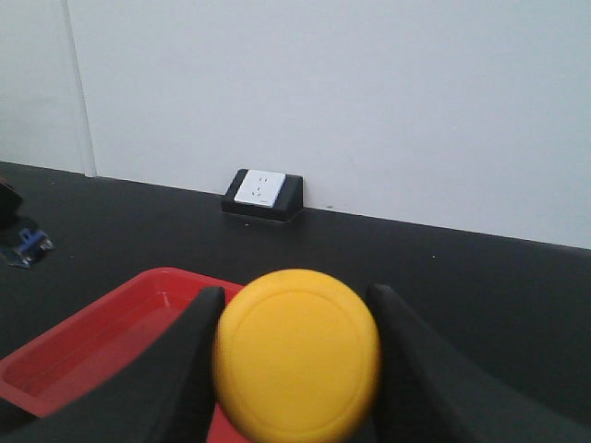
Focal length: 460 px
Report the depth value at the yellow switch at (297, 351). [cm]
9.7
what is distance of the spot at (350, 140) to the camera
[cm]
88.3
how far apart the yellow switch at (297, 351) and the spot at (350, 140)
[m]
0.809
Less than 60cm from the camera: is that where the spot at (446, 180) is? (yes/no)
no
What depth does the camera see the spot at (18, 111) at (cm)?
123.3
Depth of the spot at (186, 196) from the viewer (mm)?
1046
